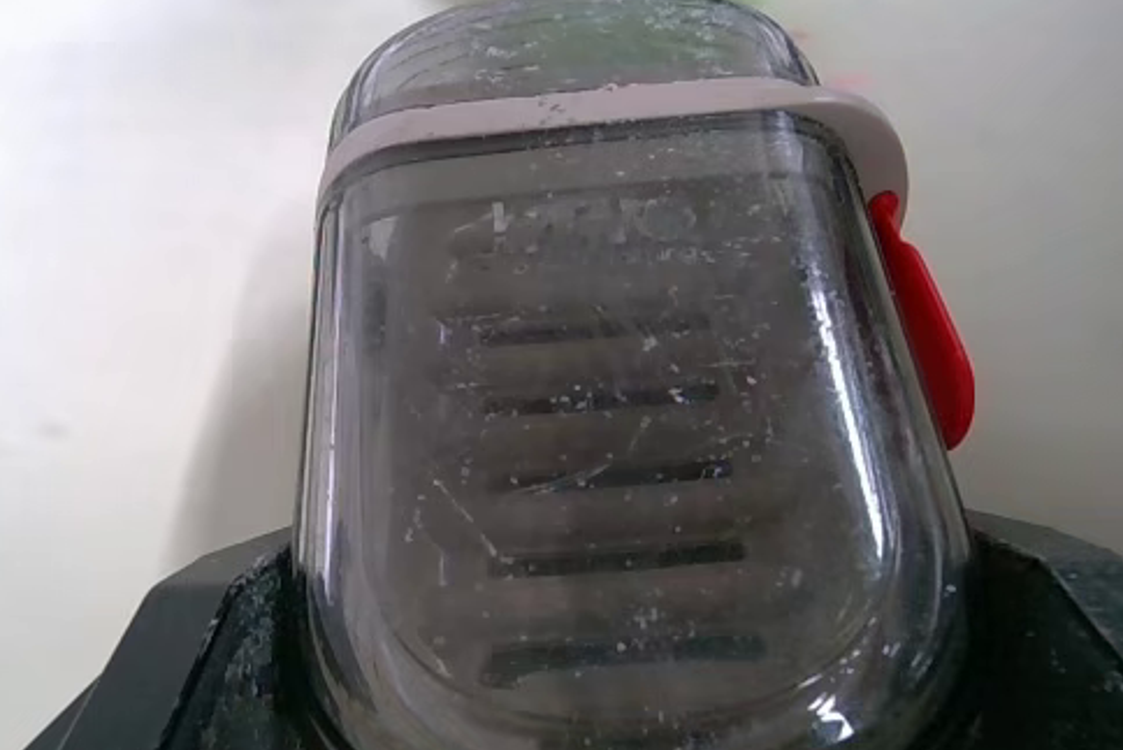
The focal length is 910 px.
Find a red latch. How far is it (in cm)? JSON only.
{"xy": [933, 335], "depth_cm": 10.4}
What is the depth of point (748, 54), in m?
0.111
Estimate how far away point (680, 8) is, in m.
0.120
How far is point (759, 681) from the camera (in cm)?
7.3
